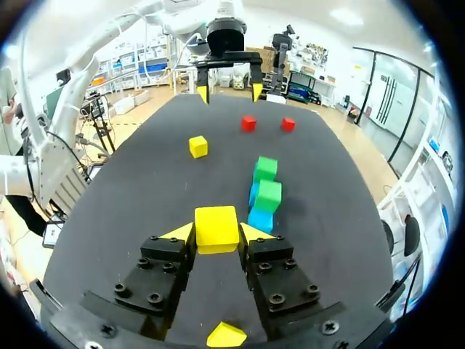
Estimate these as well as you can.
With x increasing rightward in the image, would sorting the list [the yellow cube at (x=197, y=143), the green cube at (x=267, y=200)] by descending x leave it unchanged?
=> no
When the green cube at (x=267, y=200) and the yellow cube at (x=197, y=143) are slid together sideways, which edge of the yellow cube at (x=197, y=143) makes contact, right or left?
=> right
Which wording, farther from or closer to, turns 'the yellow cube at (x=197, y=143) is ___ the lens than the green cube at (x=267, y=200)' into an incorrect statement?
=> closer to
